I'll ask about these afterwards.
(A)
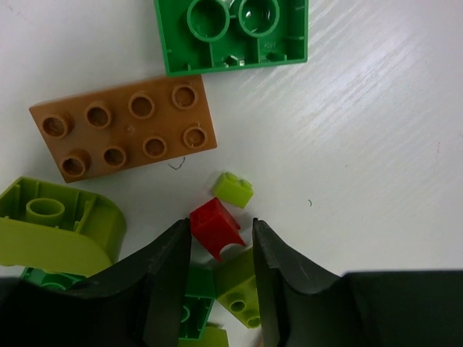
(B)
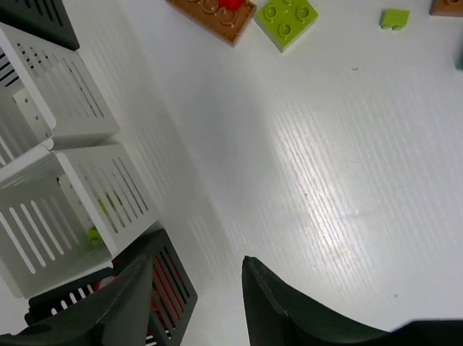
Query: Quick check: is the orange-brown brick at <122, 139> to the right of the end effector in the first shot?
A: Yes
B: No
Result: B
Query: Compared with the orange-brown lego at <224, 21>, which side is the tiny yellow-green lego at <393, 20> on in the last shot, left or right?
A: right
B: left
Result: A
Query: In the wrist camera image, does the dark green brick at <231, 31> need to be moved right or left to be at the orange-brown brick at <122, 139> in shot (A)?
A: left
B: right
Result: A
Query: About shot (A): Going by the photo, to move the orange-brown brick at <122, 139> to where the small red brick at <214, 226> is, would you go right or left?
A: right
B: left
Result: A
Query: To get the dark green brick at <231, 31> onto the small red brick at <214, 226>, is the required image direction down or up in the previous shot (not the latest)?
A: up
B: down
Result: B
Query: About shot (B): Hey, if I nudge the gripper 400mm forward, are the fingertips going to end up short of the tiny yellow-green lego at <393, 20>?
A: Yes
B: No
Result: B
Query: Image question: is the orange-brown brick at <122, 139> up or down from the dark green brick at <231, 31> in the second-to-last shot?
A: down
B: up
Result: A
